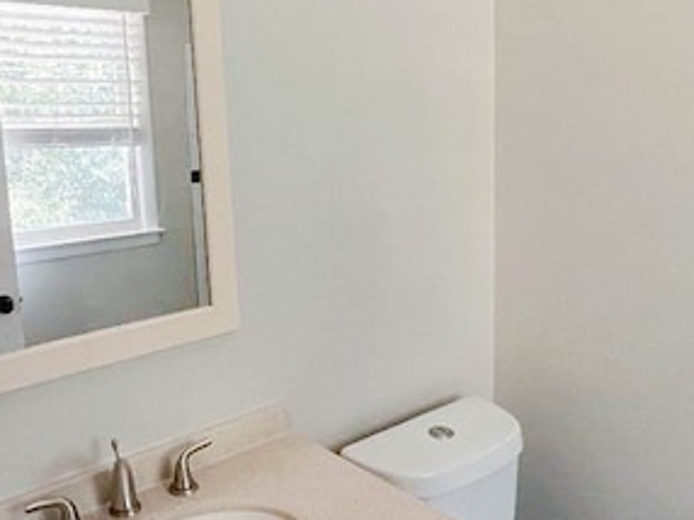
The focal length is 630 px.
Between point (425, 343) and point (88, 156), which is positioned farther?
point (425, 343)

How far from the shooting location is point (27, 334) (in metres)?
0.96

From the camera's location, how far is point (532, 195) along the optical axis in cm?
165

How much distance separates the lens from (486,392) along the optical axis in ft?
5.93

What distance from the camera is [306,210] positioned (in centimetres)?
131

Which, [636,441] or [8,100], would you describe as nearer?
[8,100]

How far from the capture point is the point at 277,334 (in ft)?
4.26

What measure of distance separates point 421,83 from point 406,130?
12 cm

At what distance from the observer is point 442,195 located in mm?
1598

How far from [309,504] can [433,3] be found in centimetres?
112

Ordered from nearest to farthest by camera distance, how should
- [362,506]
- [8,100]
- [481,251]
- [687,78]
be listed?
[8,100] < [362,506] < [687,78] < [481,251]

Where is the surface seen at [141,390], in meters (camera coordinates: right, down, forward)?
(-0.38, 0.24, 1.12)

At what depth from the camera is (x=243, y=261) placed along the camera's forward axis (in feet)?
4.01

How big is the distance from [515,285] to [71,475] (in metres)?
1.18

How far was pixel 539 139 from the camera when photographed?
161 centimetres

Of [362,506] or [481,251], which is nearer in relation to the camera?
[362,506]

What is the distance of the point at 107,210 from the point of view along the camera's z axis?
41.3 inches

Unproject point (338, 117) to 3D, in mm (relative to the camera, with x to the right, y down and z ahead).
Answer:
(-27, -303, 1332)

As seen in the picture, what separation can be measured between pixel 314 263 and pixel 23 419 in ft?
2.09

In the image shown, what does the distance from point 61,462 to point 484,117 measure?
4.16 feet

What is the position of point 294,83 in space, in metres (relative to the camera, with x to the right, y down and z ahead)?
(-0.11, -0.36, 1.25)

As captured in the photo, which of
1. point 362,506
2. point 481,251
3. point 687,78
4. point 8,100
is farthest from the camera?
point 481,251

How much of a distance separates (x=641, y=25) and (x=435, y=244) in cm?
64
